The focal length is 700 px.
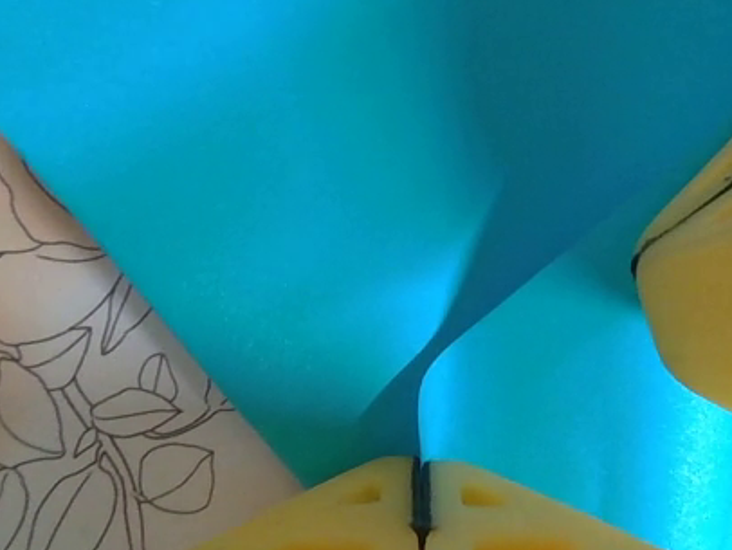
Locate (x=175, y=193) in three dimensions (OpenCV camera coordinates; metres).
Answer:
(-0.023, -0.010, 0.085)

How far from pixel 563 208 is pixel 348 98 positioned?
36 mm

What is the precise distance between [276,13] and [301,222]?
0.03 meters

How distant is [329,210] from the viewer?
3.59 inches

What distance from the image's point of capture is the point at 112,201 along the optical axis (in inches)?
3.26

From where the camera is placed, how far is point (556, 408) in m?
0.10

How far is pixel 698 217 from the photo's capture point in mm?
69

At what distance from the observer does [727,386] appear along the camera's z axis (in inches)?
2.65

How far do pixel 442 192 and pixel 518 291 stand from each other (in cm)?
1.8

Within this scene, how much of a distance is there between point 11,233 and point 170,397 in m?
0.03

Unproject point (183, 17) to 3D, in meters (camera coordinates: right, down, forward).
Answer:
(-0.022, -0.031, 0.083)

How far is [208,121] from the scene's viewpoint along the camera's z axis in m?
0.09

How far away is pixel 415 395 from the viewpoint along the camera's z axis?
9.6 cm

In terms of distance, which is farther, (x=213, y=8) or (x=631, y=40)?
(x=631, y=40)

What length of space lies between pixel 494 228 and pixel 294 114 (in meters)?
0.03

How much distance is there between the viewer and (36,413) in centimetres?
8.2

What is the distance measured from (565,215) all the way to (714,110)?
34mm

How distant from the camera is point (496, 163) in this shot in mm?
99

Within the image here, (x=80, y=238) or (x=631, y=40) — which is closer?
(x=80, y=238)

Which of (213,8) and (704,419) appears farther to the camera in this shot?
(704,419)

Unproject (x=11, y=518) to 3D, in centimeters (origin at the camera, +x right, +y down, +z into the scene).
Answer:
(-4.0, 2.7, 8.2)
